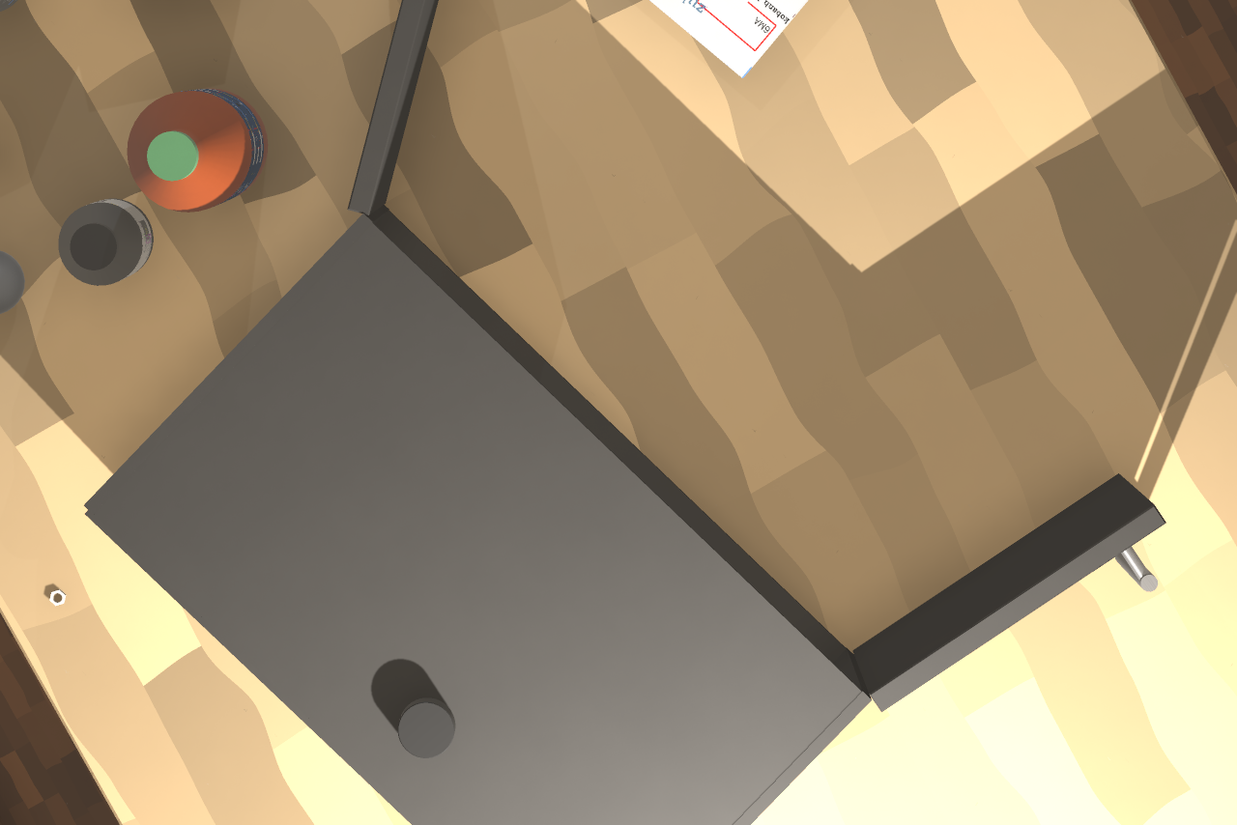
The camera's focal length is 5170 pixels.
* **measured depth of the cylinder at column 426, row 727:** 3.21 m
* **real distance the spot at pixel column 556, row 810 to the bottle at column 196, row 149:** 0.47 m
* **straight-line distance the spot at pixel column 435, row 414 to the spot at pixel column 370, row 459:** 0.05 m
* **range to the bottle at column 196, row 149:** 3.14 m
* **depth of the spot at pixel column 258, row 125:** 3.38 m
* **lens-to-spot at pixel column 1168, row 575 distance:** 3.45 m
